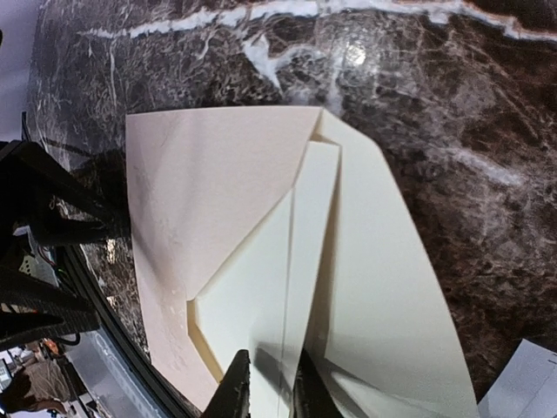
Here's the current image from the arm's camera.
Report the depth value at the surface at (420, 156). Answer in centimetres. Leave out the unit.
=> 6.1
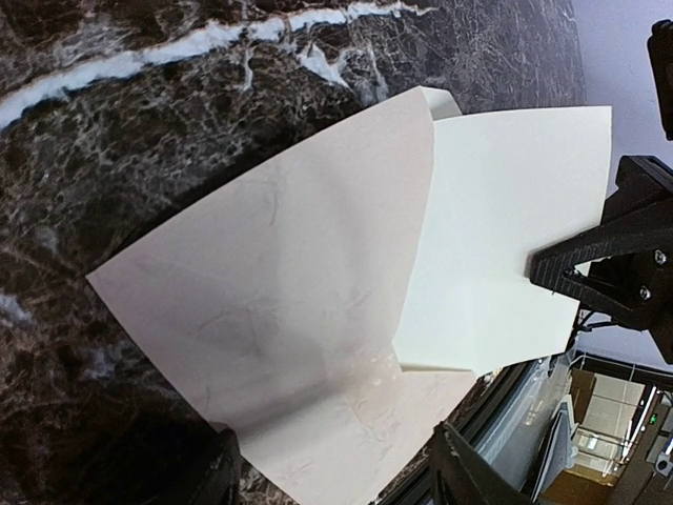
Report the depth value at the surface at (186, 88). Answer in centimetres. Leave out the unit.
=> 7.3
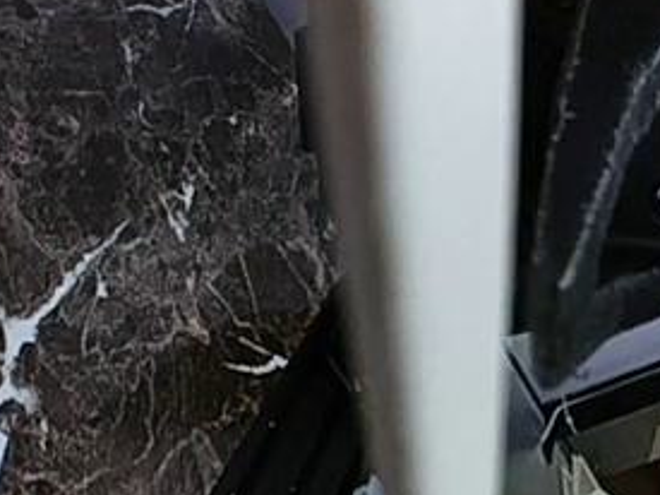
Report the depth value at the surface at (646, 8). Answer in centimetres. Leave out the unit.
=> 12.7
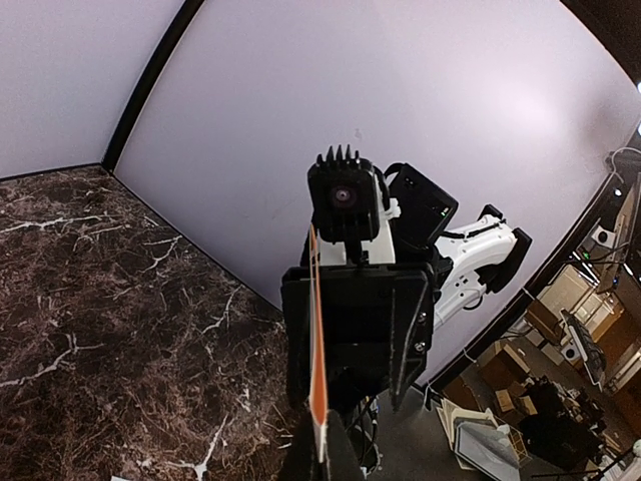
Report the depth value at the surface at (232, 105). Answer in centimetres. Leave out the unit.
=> 71.0
